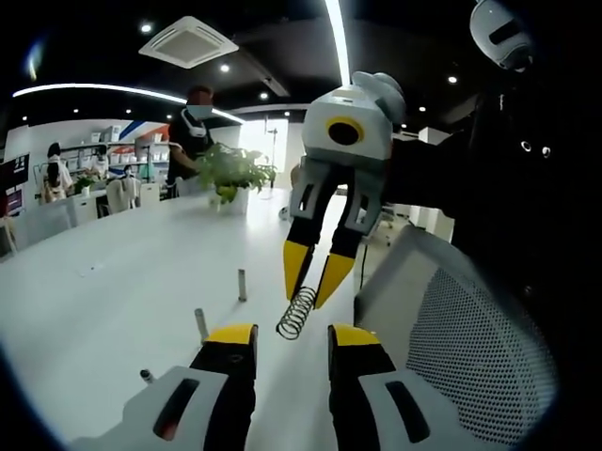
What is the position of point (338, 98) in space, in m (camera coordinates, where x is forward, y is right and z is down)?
(0.117, 0.028, -0.097)

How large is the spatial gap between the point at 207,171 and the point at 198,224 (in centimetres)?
23.7

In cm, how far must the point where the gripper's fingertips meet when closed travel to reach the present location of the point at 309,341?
15.8

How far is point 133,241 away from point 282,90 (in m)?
4.527

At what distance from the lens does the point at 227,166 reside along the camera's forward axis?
749 mm

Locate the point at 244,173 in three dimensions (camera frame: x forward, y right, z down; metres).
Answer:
(0.767, -0.221, -0.244)

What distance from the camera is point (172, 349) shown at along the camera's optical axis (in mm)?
188

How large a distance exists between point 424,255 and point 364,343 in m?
0.226

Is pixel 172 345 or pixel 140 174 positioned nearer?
pixel 172 345

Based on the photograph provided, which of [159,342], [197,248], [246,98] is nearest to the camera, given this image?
[159,342]

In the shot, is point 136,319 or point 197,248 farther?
point 197,248

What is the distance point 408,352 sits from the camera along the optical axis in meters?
0.173

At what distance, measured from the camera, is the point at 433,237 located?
245mm

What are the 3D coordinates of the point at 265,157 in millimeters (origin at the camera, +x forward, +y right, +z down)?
(787, -137, -318)

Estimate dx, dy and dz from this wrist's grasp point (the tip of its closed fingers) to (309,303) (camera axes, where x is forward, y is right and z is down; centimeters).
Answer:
(3.4, 0.5, -0.4)

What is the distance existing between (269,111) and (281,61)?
2229 mm

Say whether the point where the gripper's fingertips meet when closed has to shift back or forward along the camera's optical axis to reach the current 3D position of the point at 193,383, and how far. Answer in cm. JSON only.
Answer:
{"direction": "back", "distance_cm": 6.7}

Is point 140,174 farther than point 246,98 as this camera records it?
No

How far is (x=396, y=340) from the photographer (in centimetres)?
20.3

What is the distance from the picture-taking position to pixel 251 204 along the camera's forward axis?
114.9 cm

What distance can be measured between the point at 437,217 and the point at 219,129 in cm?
591.3

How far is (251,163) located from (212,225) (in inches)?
11.47

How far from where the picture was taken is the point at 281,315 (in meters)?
0.294

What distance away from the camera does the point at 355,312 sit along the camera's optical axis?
12.93 inches

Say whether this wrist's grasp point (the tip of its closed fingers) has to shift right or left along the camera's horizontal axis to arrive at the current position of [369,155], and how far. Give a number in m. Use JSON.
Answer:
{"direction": "right", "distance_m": 0.053}

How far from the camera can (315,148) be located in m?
0.161

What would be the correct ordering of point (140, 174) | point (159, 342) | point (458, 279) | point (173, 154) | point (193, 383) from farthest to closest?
point (140, 174) > point (173, 154) > point (159, 342) > point (458, 279) > point (193, 383)
